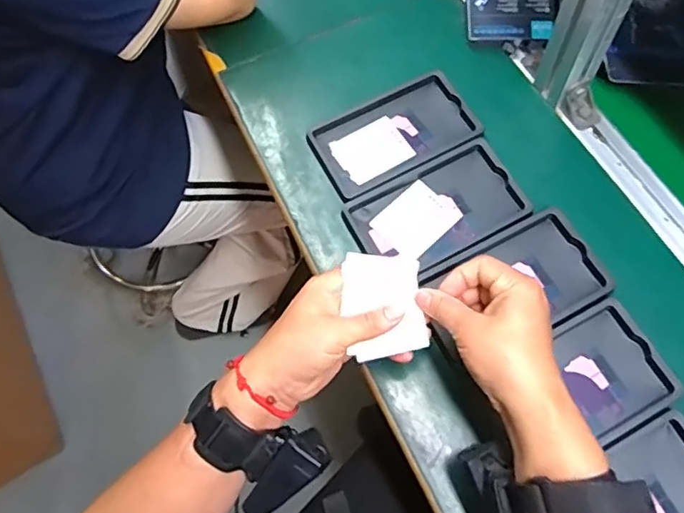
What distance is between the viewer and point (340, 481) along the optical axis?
0.62 m

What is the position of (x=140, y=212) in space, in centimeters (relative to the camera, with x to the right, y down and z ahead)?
(-29.0, -6.5, 81.9)

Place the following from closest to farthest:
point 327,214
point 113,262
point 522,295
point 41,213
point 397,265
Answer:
point 522,295 → point 397,265 → point 327,214 → point 41,213 → point 113,262

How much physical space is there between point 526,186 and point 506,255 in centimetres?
8.6

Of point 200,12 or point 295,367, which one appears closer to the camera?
point 295,367

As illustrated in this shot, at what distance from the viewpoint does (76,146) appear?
28.09 inches

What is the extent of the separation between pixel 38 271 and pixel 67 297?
96 mm

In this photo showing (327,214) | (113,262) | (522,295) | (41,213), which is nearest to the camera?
(522,295)

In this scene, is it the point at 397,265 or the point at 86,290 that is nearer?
the point at 397,265

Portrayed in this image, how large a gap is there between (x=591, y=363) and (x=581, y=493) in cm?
15.8

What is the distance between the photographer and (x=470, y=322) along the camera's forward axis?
0.38 metres

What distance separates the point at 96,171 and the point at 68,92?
0.13 metres

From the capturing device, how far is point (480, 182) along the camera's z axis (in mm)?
531

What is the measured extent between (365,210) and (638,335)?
26.0cm

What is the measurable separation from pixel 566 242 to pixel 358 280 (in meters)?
0.22

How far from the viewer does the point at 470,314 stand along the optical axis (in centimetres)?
38.4

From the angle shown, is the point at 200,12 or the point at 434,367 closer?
the point at 434,367

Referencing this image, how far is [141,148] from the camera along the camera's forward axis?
77.8 cm

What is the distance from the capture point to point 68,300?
130.6 cm

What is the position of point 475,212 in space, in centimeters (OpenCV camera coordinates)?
(12.8, -4.2, 52.4)

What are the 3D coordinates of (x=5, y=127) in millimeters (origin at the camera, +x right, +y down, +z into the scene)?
(-410, -159, 688)

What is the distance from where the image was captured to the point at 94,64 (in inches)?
25.80

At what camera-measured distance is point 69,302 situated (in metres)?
1.31
